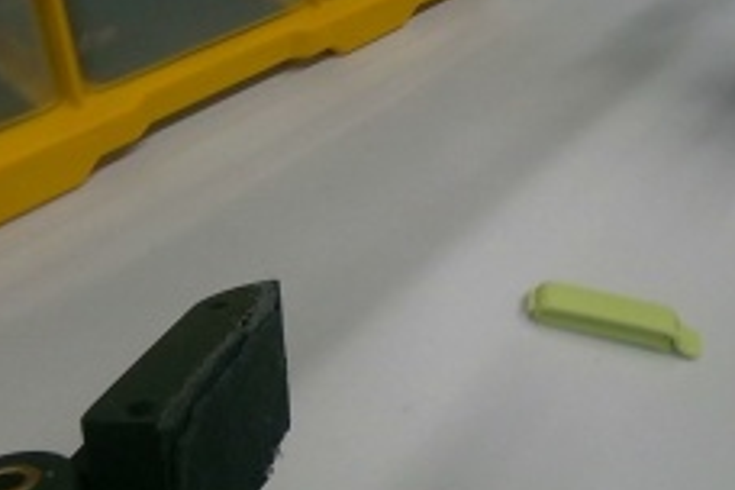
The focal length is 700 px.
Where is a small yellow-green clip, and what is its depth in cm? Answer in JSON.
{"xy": [610, 317], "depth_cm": 25.6}
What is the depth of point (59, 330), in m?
0.22
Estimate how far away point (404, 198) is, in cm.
29.1
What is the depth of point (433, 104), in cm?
33.6
